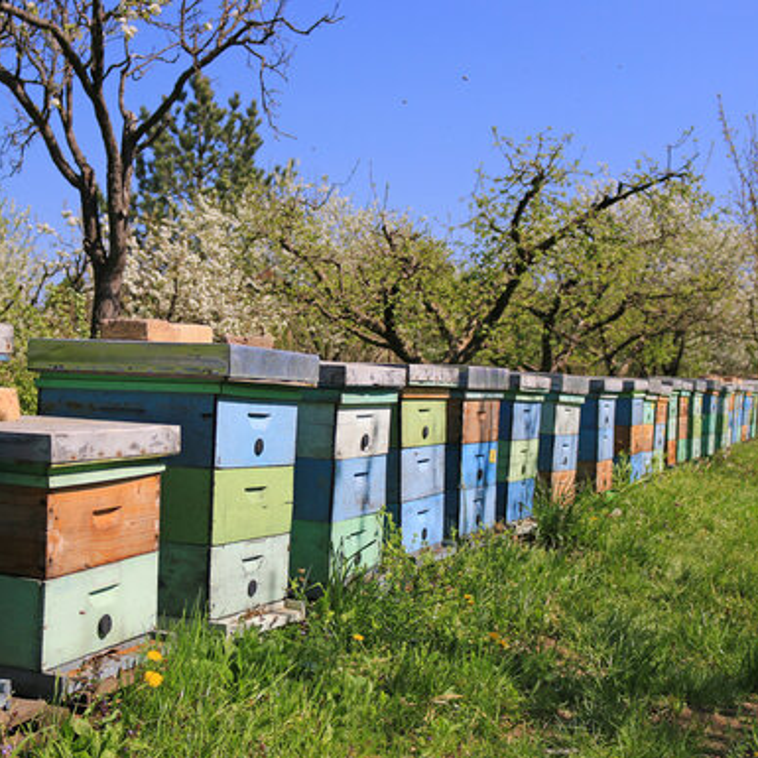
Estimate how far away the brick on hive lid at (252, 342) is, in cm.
407.8
